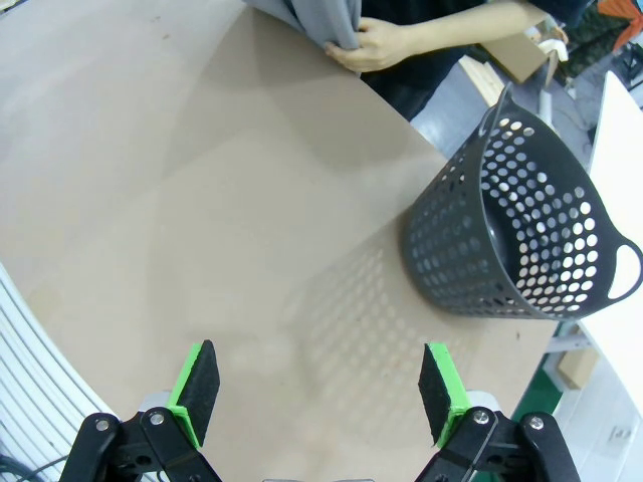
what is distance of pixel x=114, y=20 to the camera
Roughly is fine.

47 cm

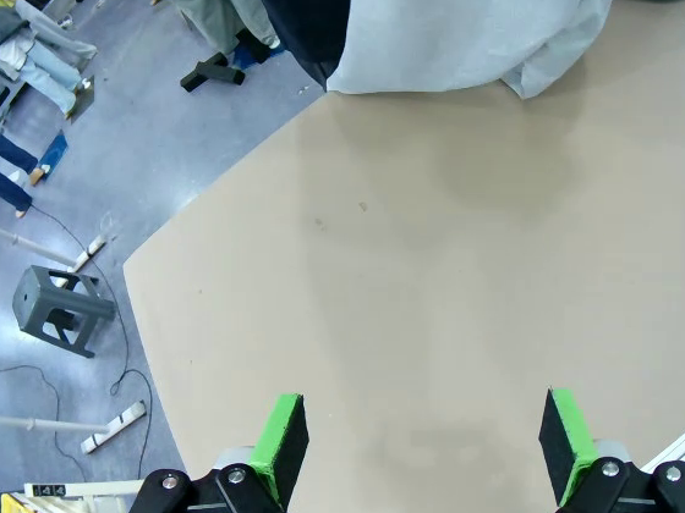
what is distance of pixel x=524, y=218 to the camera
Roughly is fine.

43 cm

